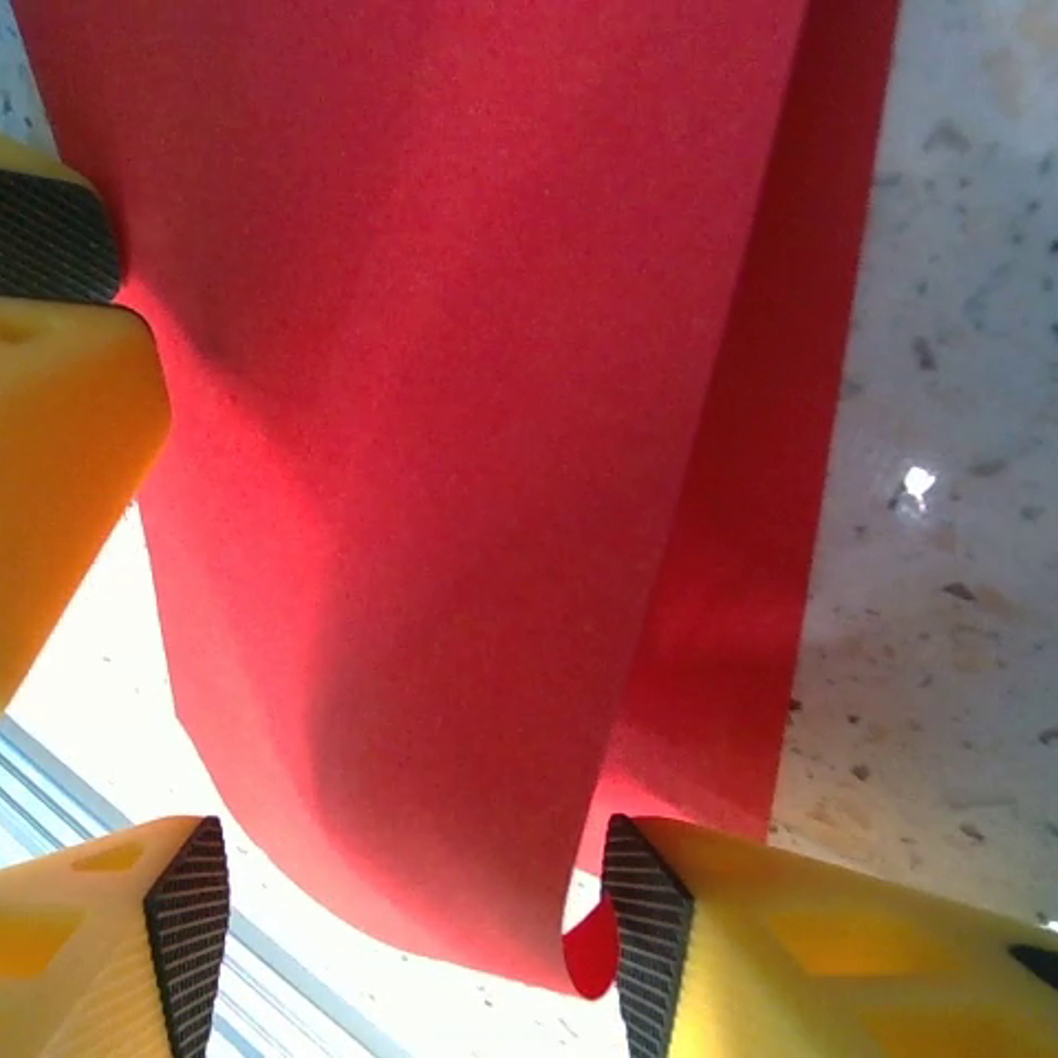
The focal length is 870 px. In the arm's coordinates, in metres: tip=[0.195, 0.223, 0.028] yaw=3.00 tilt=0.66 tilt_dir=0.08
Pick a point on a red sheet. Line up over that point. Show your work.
Red sheet: pixel (503, 375)
Where the gripper would land: (503, 755)
Gap right in the picture ≈ -0.005 m
Gap up in the picture ≈ 0.047 m
Picture right, in the arm's axes = (cos(yaw), sin(yaw)) = (cos(3.00), sin(3.00)) = (-0.990, 0.141)
Picture up, in the arm's axes = (-sin(yaw), cos(yaw)) = (-0.141, -0.990)
Move = gap right × picture right + gap up × picture up = -0.005 × (-0.990, 0.141) + 0.047 × (-0.141, -0.990) = (-0.002, -0.047) m
Goal = tip + move = (0.195, 0.223) + (-0.002, -0.047) = (0.193, 0.176) m
Length of the move = √((-0.002)² + (-0.047)²) = 0.047 m
Lined up before moving (within 0.02 m)? 0.047 ≥ 0.02, so no
